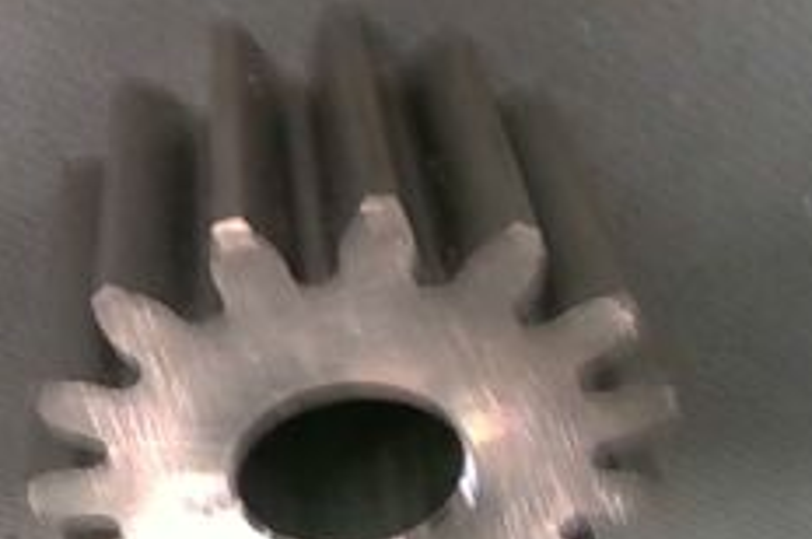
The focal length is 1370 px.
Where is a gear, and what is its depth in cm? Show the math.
Position in the image: (344, 442)
Opposite edges: (95, 292), (650, 438)
Size in pixels = √((650 - 95)² + (438 - 292)²) = 574 px
Physical size ≈ 3.4 cm
Depth = focal length × physical size / size in pixels = 1370 × 3.4 / 574 = 8.1 cm
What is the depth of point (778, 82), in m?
0.100
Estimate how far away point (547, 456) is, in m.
0.082
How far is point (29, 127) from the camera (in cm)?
9.8
